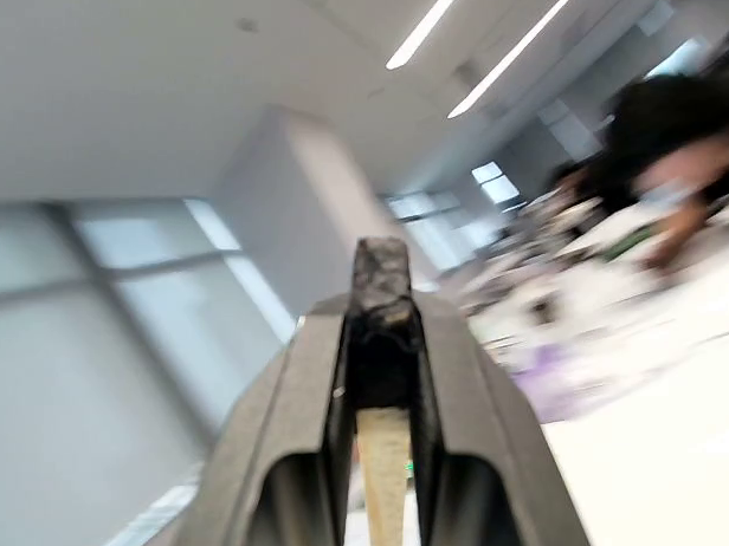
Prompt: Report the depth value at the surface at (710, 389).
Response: 453 mm

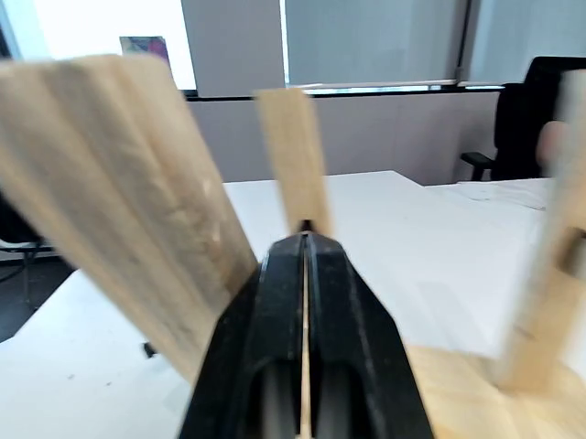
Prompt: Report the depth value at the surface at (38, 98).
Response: 63 mm

